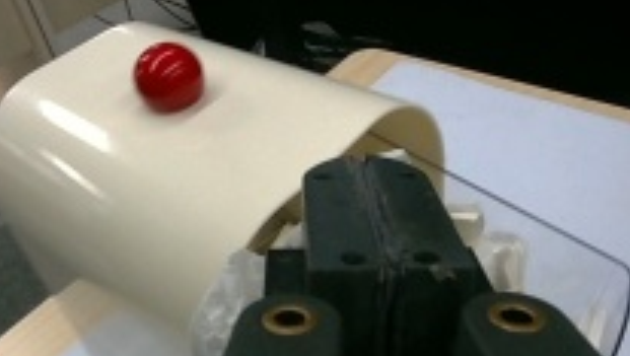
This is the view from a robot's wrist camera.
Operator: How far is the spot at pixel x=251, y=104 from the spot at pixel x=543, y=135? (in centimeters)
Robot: Just about 36.0 cm.
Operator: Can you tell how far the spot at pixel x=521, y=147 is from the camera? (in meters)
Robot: The camera is 0.522 m from the spot at pixel x=521, y=147.
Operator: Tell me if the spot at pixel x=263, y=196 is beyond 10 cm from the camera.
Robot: Yes.
